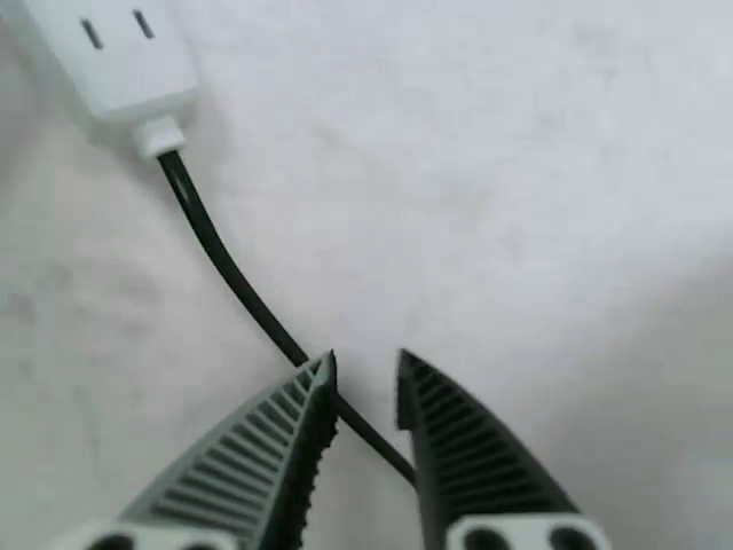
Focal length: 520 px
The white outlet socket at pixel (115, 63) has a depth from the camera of 0.12 m.
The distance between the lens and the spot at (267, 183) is 0.13 m.
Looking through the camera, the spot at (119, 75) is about 0.12 m away.
